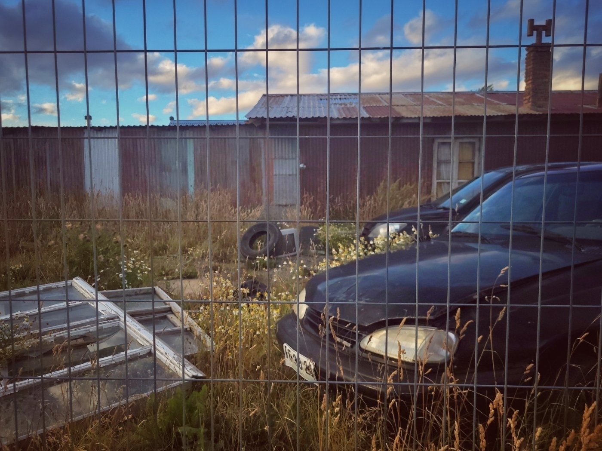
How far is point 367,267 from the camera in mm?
2867

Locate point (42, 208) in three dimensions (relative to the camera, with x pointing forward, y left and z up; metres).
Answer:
(3.30, 1.89, 0.12)

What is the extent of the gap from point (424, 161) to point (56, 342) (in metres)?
3.33

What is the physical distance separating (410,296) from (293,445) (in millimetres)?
1013

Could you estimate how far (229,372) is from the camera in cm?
287

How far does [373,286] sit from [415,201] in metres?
2.16

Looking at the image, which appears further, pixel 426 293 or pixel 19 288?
pixel 19 288

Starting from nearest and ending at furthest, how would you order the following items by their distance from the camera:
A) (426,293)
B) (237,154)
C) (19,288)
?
1. (237,154)
2. (426,293)
3. (19,288)

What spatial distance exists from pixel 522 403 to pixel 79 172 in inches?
144

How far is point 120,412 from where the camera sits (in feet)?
8.11

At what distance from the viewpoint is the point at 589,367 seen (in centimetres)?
232

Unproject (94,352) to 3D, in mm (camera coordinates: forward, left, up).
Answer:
(2871, 1310, -808)

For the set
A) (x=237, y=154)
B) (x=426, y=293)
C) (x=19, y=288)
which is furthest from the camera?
(x=19, y=288)

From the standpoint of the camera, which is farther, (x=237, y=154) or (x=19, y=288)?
(x=19, y=288)

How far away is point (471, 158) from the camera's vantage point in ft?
11.3

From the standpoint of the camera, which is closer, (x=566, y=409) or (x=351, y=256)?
(x=566, y=409)

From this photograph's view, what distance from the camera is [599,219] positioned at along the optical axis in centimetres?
267

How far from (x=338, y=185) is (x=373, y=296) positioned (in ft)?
7.28

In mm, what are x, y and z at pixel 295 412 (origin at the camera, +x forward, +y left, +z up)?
(2529, 32, -1047)

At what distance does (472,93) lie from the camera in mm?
3154

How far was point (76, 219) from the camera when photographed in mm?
2271

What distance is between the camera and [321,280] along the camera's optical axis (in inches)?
115

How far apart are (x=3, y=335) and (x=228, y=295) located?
1524 millimetres
